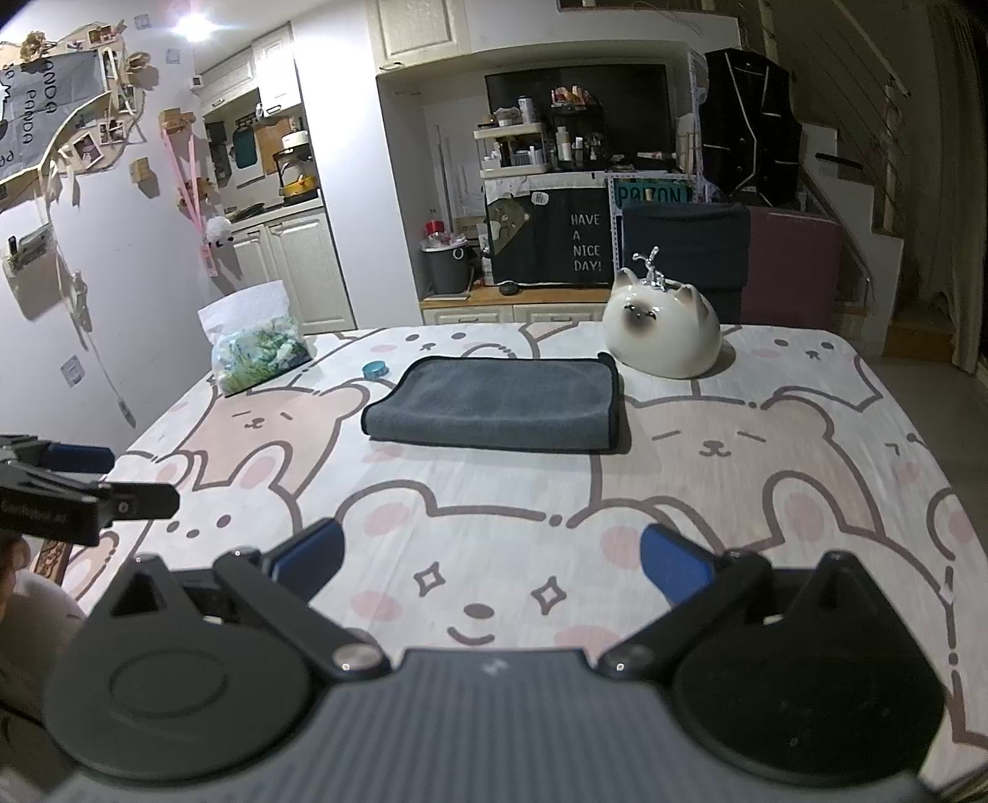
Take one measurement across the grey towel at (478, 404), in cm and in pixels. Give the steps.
Real size ≈ 30.0 cm
Edge pixels: (369, 406), (618, 402)
Apparent size = √((618 - 369)² + (406 - 402)²) = 249 px
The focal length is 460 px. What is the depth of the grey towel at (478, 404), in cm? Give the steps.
Distance = focal length · real size / apparent size = 460 · 30.0 / 249 = 55.4 cm
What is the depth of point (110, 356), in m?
0.808
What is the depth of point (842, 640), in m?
0.049
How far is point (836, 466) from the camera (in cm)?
39.5
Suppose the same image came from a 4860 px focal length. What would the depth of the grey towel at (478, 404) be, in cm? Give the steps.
Distance = focal length · real size / apparent size = 4860 · 30.0 / 249 = 585.5 cm
